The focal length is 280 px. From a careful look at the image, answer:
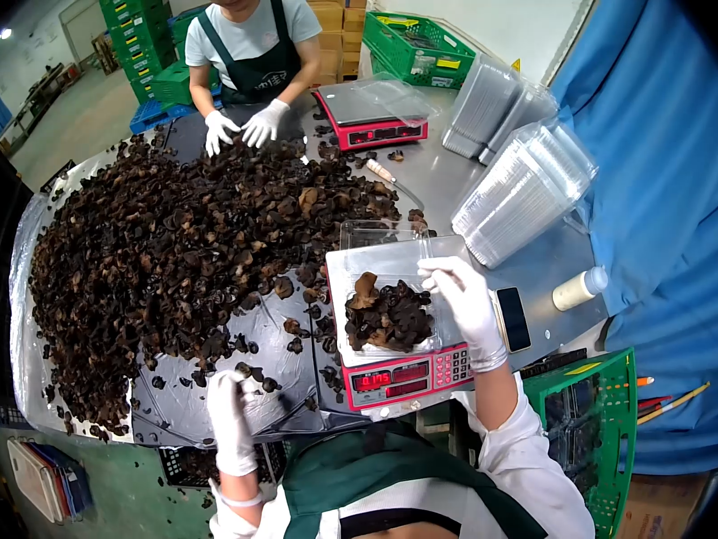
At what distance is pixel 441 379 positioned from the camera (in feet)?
1.663

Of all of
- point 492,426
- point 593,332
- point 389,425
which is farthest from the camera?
point 593,332

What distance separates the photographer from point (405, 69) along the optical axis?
967 mm

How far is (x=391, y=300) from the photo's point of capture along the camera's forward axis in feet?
1.502

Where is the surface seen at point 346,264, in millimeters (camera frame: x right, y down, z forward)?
(-23, -9, 505)

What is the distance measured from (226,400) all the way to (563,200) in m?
0.618

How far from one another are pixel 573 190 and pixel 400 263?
0.399m

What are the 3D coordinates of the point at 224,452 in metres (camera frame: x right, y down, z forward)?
(-0.186, 0.255, 0.291)

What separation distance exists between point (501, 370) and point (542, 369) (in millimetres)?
420

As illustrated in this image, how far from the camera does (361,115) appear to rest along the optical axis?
71.1 cm

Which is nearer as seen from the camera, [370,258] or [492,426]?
[492,426]

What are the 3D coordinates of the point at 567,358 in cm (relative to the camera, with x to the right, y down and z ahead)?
(61.5, 25.3, 60.9)

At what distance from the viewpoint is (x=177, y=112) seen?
1.870m

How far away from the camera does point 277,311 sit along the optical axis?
0.576m

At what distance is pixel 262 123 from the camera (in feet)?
2.380

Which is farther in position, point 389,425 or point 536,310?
point 536,310

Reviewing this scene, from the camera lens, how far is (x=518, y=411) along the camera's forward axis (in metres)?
0.307

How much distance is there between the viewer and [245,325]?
1.845 feet

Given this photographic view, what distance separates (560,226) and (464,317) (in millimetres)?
847

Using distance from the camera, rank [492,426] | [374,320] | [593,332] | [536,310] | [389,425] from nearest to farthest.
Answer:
1. [492,426]
2. [374,320]
3. [389,425]
4. [536,310]
5. [593,332]

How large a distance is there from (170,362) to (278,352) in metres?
0.274

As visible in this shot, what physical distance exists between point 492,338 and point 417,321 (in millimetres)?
138

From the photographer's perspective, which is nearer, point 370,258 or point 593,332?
point 370,258
